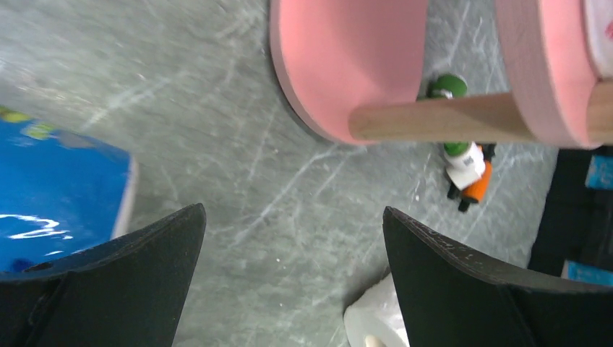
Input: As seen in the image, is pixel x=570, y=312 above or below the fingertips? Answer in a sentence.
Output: In the image, pixel x=570, y=312 is below the fingertips.
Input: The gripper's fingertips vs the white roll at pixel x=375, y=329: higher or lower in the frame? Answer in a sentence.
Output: The gripper's fingertips are higher in the frame.
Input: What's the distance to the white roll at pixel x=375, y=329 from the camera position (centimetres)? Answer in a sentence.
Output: The white roll at pixel x=375, y=329 sits 29.6 cm from the camera.
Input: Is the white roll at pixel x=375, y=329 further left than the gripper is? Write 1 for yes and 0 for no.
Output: 0
